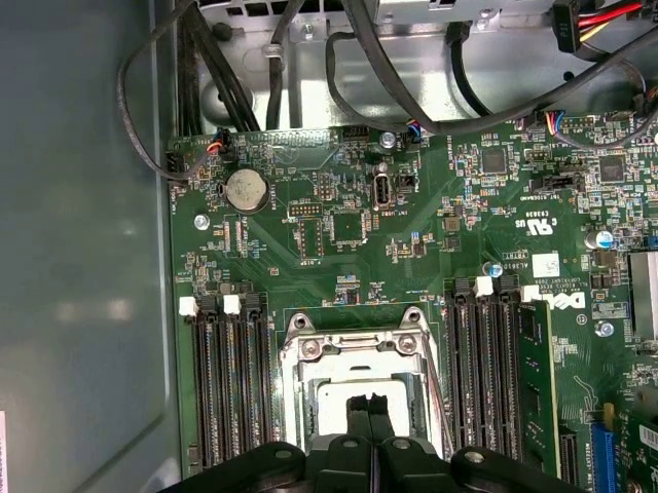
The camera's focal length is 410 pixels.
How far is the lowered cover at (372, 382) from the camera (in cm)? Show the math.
Real size ≈ 7.7 cm
Opposite edges: (279, 388), (438, 379)
Size in the image = √((438 − 279)² + (388 − 379)²) = 159 px
Depth = focal length × real size ÷ size in the image = 410 × 7.7 ÷ 159 = 19.9 cm
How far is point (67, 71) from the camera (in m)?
0.135
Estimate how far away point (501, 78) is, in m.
0.214
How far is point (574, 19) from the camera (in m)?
0.163
